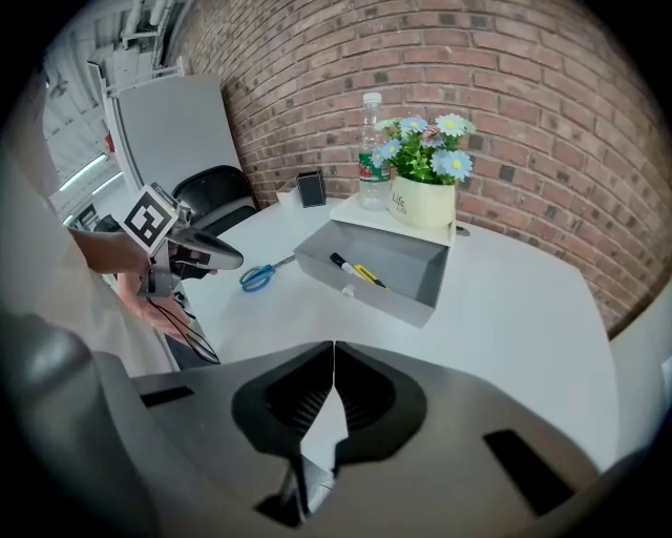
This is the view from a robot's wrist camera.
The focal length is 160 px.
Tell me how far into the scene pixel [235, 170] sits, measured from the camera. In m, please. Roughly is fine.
0.66m
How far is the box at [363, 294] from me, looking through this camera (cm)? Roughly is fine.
23cm
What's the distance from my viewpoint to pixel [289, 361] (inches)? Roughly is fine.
3in
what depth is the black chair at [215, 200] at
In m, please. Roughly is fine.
0.63m
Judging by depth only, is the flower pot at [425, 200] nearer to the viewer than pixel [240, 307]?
yes
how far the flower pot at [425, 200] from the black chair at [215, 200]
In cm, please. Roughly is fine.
86cm
